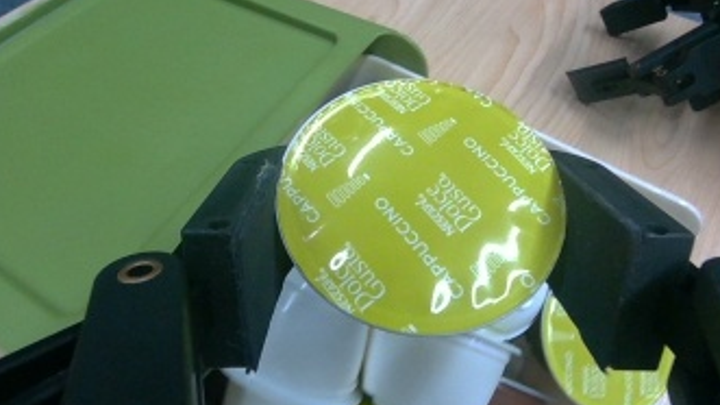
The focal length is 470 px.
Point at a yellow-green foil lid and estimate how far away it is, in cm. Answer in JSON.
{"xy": [420, 205], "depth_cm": 7.5}
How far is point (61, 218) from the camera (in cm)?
12.6
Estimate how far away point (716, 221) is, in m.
0.27
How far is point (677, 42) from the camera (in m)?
0.27
